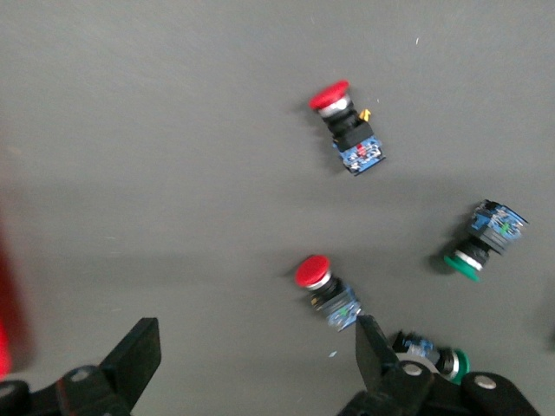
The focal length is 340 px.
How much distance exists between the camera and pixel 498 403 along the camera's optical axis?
8.9 cm

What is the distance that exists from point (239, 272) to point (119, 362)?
245 millimetres

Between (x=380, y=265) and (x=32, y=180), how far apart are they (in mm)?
361

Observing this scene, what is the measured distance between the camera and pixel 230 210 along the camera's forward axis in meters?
0.338

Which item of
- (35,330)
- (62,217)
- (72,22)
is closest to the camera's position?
(72,22)

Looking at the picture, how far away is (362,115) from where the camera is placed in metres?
0.304

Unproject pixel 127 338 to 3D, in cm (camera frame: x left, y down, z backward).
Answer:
(6.0, 4.9, -13.0)

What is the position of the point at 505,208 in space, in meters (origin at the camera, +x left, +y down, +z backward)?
(-0.215, -0.003, -0.319)

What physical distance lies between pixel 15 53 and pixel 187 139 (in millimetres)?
160

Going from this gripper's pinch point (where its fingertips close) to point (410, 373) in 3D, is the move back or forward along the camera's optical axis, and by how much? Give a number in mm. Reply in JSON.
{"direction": "back", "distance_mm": 61}

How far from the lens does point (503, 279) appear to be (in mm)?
368

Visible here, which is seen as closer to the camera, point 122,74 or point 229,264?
point 122,74

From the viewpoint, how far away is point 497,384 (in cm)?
9.5

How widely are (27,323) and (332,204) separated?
1.187 ft

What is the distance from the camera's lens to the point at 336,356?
0.396 m

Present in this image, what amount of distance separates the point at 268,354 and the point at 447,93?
0.335m

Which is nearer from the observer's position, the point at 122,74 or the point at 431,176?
the point at 122,74

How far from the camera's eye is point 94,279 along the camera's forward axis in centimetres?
35.8

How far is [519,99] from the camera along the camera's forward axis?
0.310m

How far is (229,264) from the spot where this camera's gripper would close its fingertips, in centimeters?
19.7

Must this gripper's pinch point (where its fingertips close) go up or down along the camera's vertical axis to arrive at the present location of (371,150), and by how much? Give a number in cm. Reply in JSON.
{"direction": "up", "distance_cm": 11.6}

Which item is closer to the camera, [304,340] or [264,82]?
[264,82]

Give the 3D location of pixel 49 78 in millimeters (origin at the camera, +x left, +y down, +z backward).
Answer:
(205, -118, -296)

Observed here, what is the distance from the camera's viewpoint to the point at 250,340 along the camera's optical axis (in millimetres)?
386

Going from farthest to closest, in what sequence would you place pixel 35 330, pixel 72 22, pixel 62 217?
1. pixel 35 330
2. pixel 62 217
3. pixel 72 22

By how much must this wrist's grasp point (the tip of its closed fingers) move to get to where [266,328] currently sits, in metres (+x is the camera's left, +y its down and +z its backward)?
(0.005, 0.070, -0.217)

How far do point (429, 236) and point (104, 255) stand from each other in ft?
1.119
